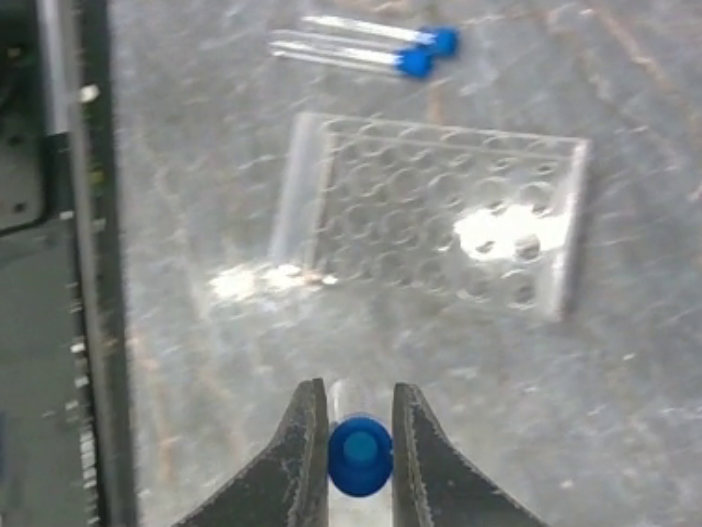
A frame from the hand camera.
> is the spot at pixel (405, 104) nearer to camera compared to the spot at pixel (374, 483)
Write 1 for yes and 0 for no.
0
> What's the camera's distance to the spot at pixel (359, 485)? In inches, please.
approx. 4.9 inches
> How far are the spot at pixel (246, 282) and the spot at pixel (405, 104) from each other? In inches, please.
approx. 4.8 inches
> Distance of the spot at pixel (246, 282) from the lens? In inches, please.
approx. 14.8 inches
